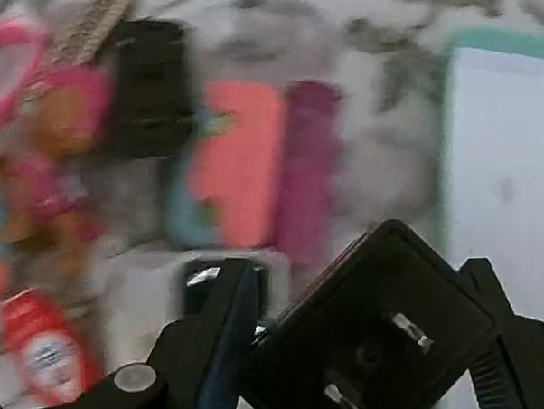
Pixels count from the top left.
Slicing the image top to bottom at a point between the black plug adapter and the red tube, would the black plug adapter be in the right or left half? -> Right.
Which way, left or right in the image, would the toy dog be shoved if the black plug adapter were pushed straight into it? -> Left.
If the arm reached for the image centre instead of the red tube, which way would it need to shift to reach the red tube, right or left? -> Left.
